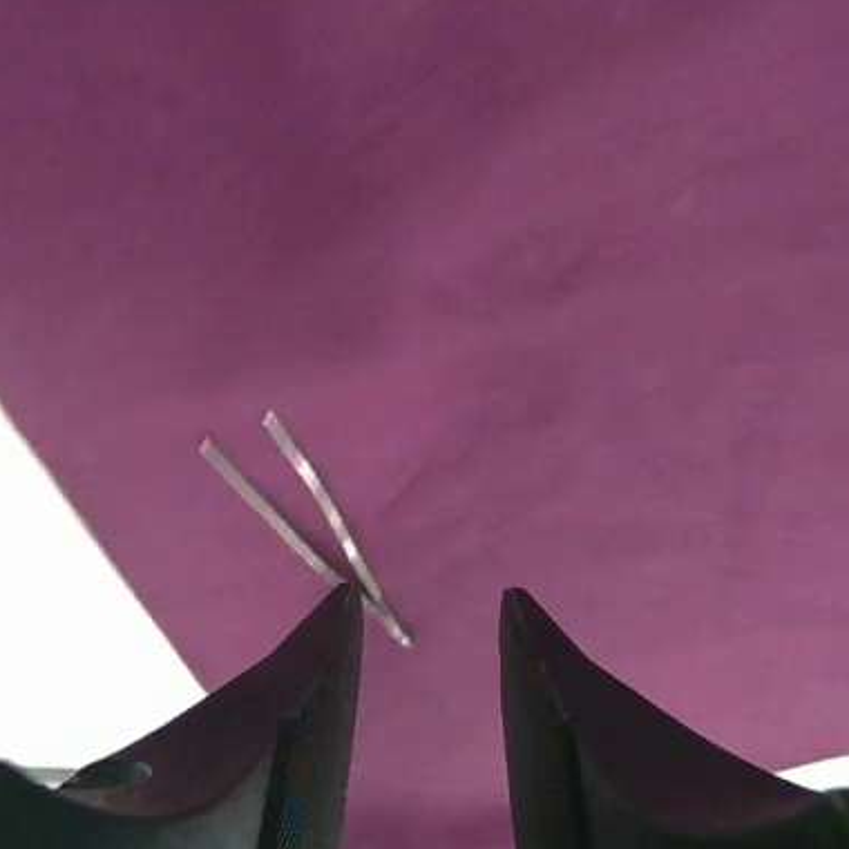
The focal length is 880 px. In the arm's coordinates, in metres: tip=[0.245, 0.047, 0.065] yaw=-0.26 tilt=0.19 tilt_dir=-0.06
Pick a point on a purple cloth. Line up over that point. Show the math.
Purple cloth: at (640, 264)
Spot straight below the gripper: (383, 397)
Error right in the image ≈ 0.052 m
Error up in the image ≈ 0.027 m
Image right, in the arm's axes = (cos(yaw), sin(yaw)) = (cos(-0.26), sin(-0.26)) = (0.966, -0.257)
Image up, in the arm's axes = (-sin(yaw), cos(yaw)) = (0.257, 0.966)
Move = error right * image right + error up * image up = 0.052 * (0.966, -0.257) + 0.027 * (0.257, 0.966) = (0.057, 0.013) m
New position = tip + move = (0.245, 0.047) + (0.057, 0.013) = (0.302, 0.060) m
Length of the move = sqrt(0.057^2 + 0.013^2) = 0.058 m
Lined up to begin with (within 0.02 m)? 0.058 >= 0.02, so no
